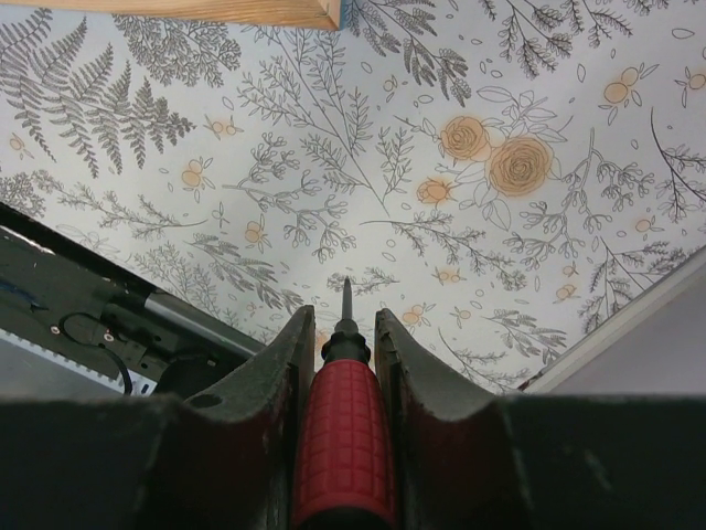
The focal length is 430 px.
pixel (492, 382) distance to camera - 14.8 inches
pixel (318, 124) depth - 10.7 inches
3D distance between pixel (222, 330) and pixel (492, 382) - 9.4 inches
nearer to lens (pixel (382, 433) / pixel (658, 300)) - pixel (382, 433)
camera range to pixel (222, 330) - 14.7 inches
